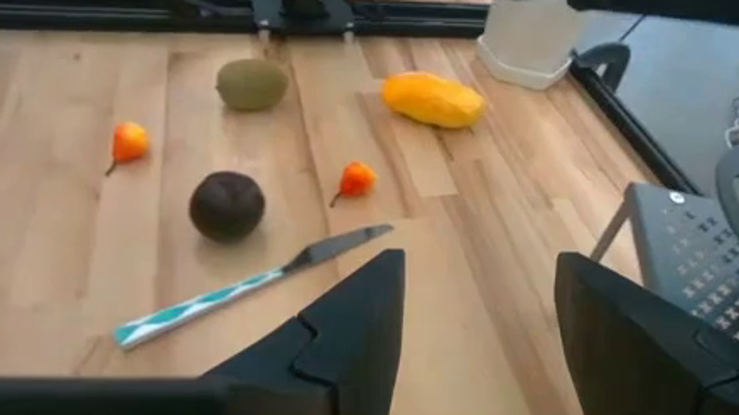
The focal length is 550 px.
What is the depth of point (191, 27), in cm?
66.9
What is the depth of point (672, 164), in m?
0.642
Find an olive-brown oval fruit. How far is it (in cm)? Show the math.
Location: (228, 196)
Edges: (200, 232), (252, 181)
Size in pixels = sqrt((252 - 200)^2 + (232 - 181)^2) = 73 px
True size: about 5.6 cm
Depth = focal length * true size / size in pixels = 550 * 5.6 / 73 = 42.2 cm
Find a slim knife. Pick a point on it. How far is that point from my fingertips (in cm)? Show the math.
Where the fingertips would meet: at (493, 270), depth: about 10.9 cm
Slim knife: at (161, 323), depth: about 38.0 cm
Forward = object depth - fingertip depth = 38.0 - 10.9 = 27.1 cm
Right of the fingertips: about -20.5 cm
Down from the fingertips: about 8.3 cm
Distance = sqrt(forward^2 + right^2 + down^2) = sqrt(27.1^2 + (-20.5)^2 + 8.3^2) = 35.0 cm
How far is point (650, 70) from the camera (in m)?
2.758
